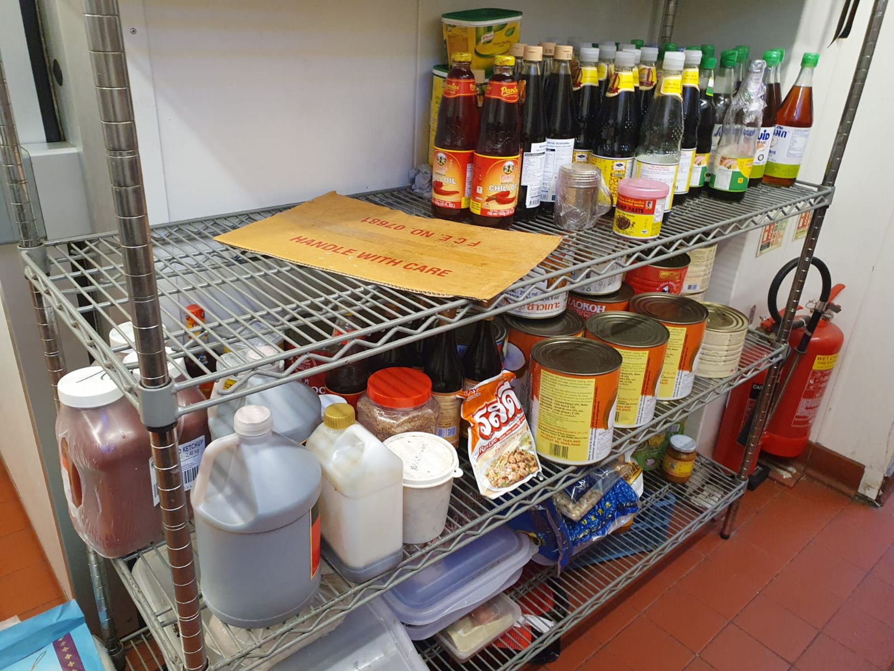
(1) What depth would a depth sensor at the camera report for the bottle with yellow label at (663,128)? [m]
Solution: ~1.7 metres
(2) Pick the farther one: the tall dark bottle at (531,135) or the plastic tub with lid at (105,464).
Solution: the tall dark bottle
(3) Let me know the length of the bottle with yellow label at (663,128). [m]
Solution: ~0.3 metres
(4) Looking at this picture, how long is the tall dark bottle at (531,135)? [m]
Solution: ~0.3 metres
(5) Does the plastic tub with lid at (105,464) fit in 0.2 metres of space side to side?
Solution: yes
